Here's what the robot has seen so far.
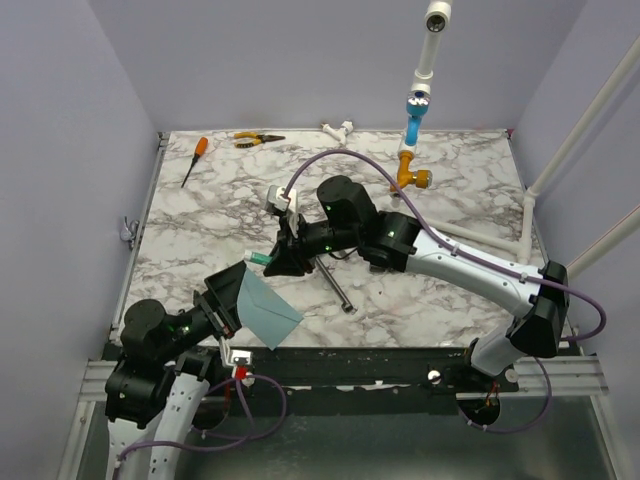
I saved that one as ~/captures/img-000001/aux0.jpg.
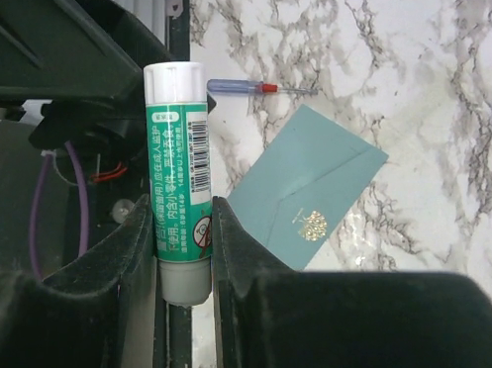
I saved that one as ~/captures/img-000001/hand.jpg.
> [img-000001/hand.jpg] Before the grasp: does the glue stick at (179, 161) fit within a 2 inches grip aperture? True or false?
True
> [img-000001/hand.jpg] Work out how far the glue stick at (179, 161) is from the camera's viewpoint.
Around 4.4 inches
